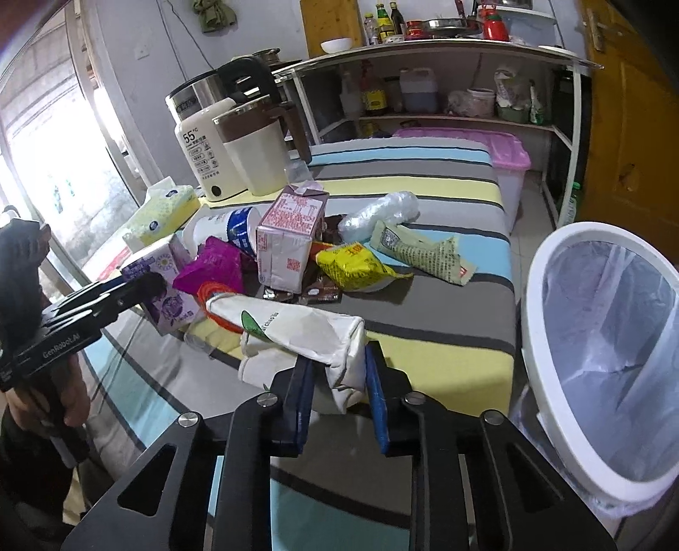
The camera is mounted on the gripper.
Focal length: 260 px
Query: Who is nearer to the camera, the crumpled white paper bag seen at (296, 334) or the magenta packet seen at (211, 266)? Reply in plain English.
Result: The crumpled white paper bag is the nearer one.
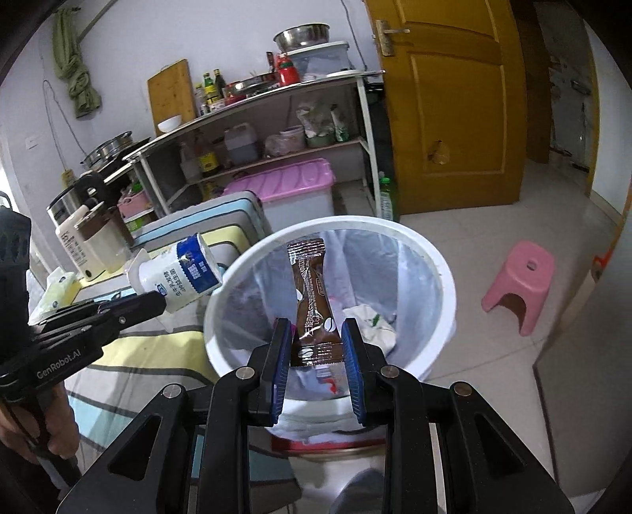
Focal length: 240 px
Query: Who is nearer to the camera, the white bin seen at (442, 277) or the glossy brown coffee sachet seen at (314, 305)? Reply in plain English.
Result: The glossy brown coffee sachet is the nearer one.
